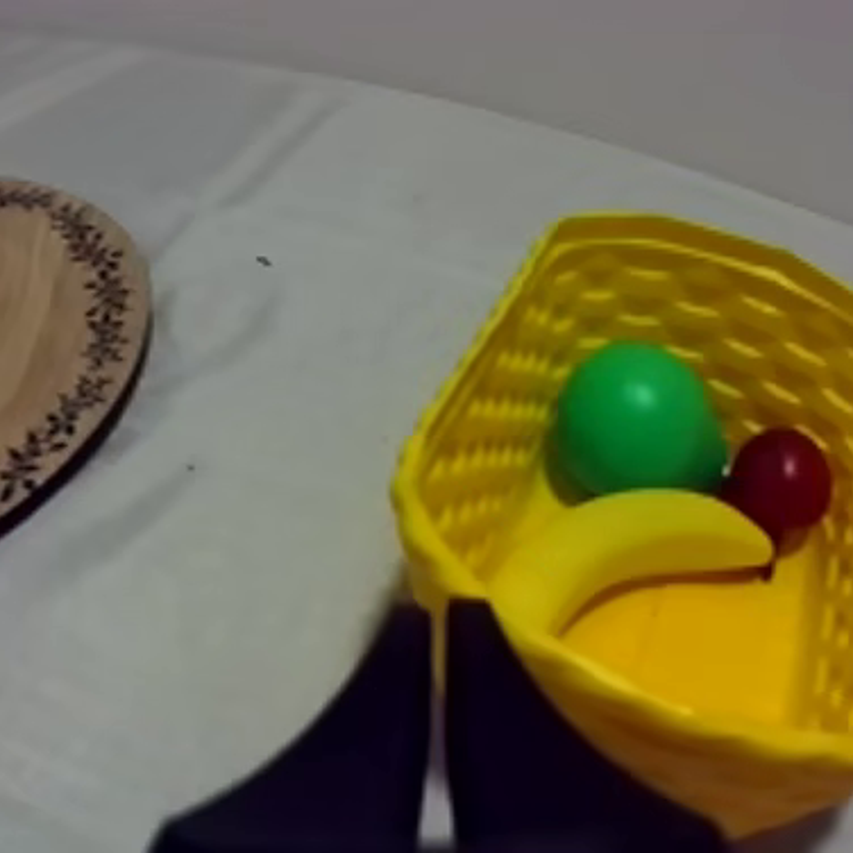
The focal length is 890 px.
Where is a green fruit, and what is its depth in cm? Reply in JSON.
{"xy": [636, 425], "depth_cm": 33.6}
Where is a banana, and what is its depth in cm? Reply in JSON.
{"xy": [643, 534], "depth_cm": 31.6}
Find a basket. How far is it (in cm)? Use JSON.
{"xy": [699, 729], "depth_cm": 19.1}
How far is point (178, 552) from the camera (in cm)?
31.9
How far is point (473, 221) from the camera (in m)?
0.518
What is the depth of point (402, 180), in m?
0.541
